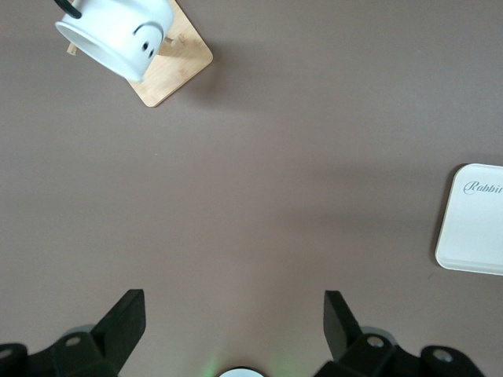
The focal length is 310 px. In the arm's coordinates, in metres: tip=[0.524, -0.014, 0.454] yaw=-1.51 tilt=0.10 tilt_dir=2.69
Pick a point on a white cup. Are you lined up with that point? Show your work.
White cup: at (121, 33)
Going straight down, the gripper lands at: (259, 183)
Gap right in the image ≈ -0.124 m
Gap up in the image ≈ 0.194 m
Image right, in the arm's axes = (cos(yaw), sin(yaw)) = (cos(-1.51), sin(-1.51)) = (0.061, -0.998)
Image up, in the arm's axes = (-sin(yaw), cos(yaw)) = (0.998, 0.061)
Move = gap right · image right + gap up · image up = -0.124 · (0.061, -0.998) + 0.194 · (0.998, 0.061) = (0.186, 0.136) m
Target = tip + move = (0.524, -0.014) + (0.186, 0.136) = (0.710, 0.122) m
Distance to move = √(0.186² + 0.136²) = 0.230 m
Lined up (within 0.02 m)? 0.230 ≥ 0.02, so no
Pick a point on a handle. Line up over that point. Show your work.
Handle: at (74, 13)
Going straight down, the gripper lands at: (259, 183)
Gap right in the image ≈ -0.163 m
Gap up in the image ≈ 0.208 m
Image right, in the arm's axes = (cos(yaw), sin(yaw)) = (cos(-1.51), sin(-1.51)) = (0.061, -0.998)
Image up, in the arm's axes = (-sin(yaw), cos(yaw)) = (0.998, 0.061)
Move = gap right · image right + gap up · image up = -0.163 · (0.061, -0.998) + 0.208 · (0.998, 0.061) = (0.198, 0.175) m
Target = tip + move = (0.524, -0.014) + (0.198, 0.175) = (0.722, 0.161) m
Distance to move = √(0.198² + 0.175²) = 0.264 m
Lined up before the move (within 0.02 m)? 0.264 ≥ 0.02, so no
